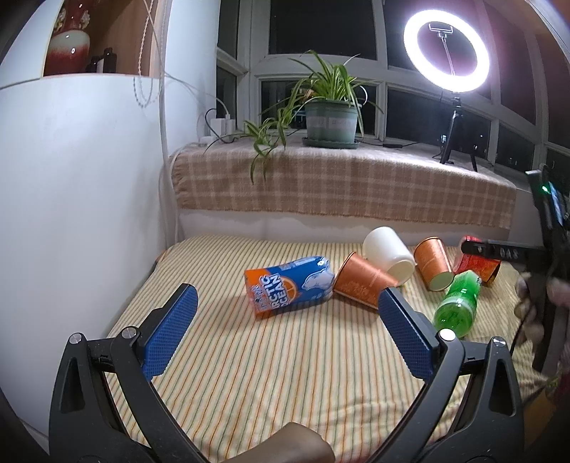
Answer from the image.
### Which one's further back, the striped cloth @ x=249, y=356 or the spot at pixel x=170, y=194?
the spot at pixel x=170, y=194

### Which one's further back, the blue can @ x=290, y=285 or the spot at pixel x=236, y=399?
the blue can @ x=290, y=285

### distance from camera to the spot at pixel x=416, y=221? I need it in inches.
17.1 in

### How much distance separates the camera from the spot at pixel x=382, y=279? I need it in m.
0.276 m

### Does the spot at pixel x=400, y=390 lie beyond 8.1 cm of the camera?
yes

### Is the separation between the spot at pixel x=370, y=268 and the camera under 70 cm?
yes

